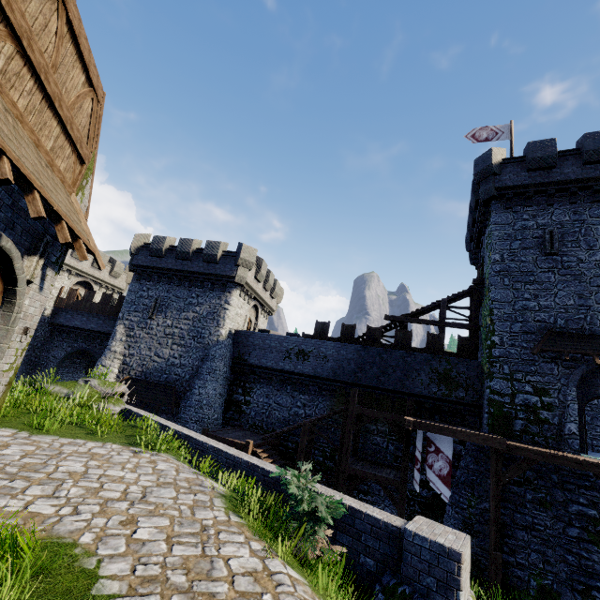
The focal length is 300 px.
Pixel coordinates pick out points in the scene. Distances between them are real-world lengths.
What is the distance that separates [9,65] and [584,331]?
880 inches

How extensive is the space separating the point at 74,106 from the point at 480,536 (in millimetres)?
21019

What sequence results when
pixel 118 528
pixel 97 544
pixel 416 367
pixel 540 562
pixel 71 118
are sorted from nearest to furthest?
pixel 97 544 < pixel 118 528 < pixel 71 118 < pixel 540 562 < pixel 416 367

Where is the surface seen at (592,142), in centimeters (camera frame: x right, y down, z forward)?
(1617, -867, 1656)

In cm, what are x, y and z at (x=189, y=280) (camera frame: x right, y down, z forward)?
(-912, -159, 2484)

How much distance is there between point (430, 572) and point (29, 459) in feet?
24.6

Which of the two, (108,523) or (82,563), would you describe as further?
(108,523)

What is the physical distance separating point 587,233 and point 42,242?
23.7m

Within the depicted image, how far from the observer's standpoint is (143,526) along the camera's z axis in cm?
411

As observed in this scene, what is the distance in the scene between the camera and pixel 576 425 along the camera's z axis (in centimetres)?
1384

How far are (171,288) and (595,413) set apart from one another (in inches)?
1252

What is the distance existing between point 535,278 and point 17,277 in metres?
21.7

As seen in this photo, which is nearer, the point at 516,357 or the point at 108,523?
the point at 108,523

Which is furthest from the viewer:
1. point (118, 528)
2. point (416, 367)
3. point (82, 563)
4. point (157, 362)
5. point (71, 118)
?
point (157, 362)

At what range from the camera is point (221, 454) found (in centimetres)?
900

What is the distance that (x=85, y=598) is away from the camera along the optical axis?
9.16 ft

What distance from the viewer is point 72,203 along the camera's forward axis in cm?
825

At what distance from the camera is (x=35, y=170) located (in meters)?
5.84

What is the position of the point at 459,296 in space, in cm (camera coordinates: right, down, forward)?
(1171, -24, 2198)

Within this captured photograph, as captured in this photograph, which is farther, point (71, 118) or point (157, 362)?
point (157, 362)

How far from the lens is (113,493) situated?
16.0 feet

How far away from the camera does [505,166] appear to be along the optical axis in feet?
61.3

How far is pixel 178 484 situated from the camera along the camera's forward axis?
5762 millimetres
